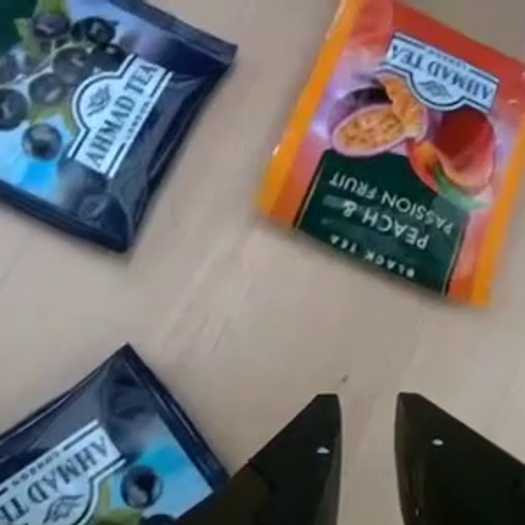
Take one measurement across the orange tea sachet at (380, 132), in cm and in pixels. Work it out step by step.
Actual span: about 6.4 cm
Opposite edges: (301, 97), (517, 192)
Span in pixels = sqrt((517 - 301)^2 + (192 - 97)^2) = 236 px
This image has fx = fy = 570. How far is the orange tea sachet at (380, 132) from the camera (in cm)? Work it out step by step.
Distance = focal length * actual span / span in pixels = 570 * 6.4 / 236 = 15.5 cm
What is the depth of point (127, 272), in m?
0.137
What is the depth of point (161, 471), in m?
0.127
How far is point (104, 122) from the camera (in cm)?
13.8
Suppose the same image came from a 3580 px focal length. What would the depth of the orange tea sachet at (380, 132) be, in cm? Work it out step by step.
Distance = focal length * actual span / span in pixels = 3580 * 6.4 / 236 = 97.1 cm
